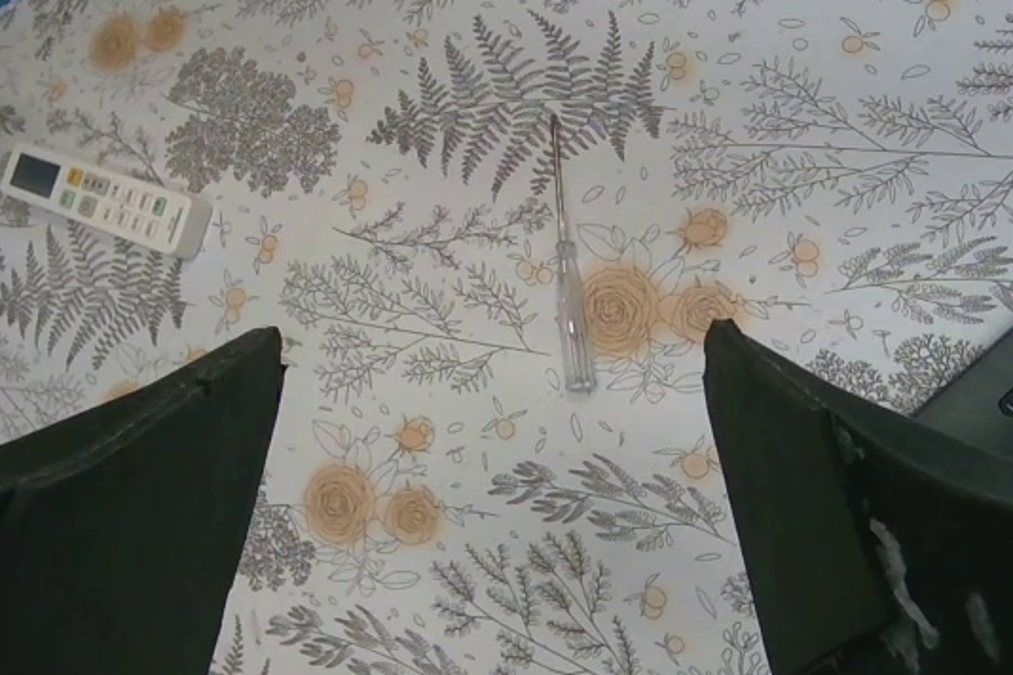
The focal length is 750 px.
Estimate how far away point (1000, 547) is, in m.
0.06
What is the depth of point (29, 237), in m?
0.48
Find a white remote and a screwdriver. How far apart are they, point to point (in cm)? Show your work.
White remote: pixel (164, 220), depth ≈ 41.7 cm
Screwdriver: pixel (571, 321), depth ≈ 35.2 cm
Gap across the image ≈ 22.8 cm
Depth gap = 41.7 - 35.2 = 6.5 cm
Straight-line distance = √(gap across the image² + depth gap²) = √(22.8² + 6.5²) = 23.7 cm
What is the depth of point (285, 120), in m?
0.43
